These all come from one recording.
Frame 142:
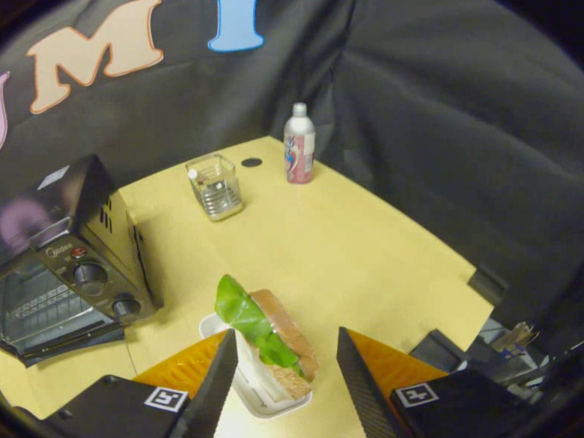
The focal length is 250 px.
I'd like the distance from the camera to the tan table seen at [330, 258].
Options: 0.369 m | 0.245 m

0.369 m

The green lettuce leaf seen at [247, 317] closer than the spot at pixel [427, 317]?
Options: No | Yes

Yes

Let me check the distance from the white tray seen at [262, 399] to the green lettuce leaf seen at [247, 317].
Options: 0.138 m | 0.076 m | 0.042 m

0.138 m

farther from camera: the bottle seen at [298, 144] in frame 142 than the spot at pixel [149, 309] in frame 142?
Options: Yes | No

Yes

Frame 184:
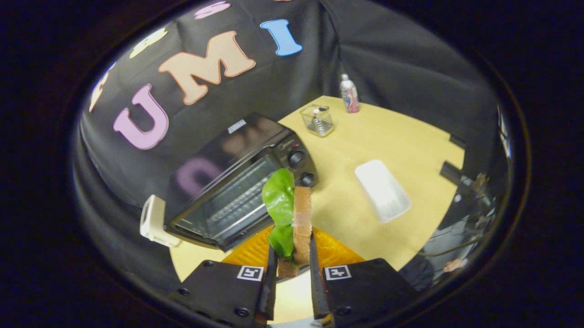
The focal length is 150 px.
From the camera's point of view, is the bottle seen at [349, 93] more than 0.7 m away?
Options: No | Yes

No

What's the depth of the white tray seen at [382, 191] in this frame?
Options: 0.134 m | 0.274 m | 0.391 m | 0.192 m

0.274 m

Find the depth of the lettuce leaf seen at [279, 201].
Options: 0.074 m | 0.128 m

0.128 m

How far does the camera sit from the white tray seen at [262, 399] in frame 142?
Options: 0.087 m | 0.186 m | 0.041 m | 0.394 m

0.186 m

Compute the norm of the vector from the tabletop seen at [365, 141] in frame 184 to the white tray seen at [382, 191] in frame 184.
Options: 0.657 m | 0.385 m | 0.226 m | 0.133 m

0.226 m

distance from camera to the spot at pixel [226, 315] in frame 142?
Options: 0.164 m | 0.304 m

0.164 m

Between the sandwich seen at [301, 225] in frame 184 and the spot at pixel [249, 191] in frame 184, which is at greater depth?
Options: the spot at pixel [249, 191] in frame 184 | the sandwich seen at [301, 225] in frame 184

the spot at pixel [249, 191] in frame 184

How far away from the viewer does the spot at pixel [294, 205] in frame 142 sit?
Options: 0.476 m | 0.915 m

0.476 m

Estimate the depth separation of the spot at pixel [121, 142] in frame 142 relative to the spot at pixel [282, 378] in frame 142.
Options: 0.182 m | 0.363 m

0.363 m

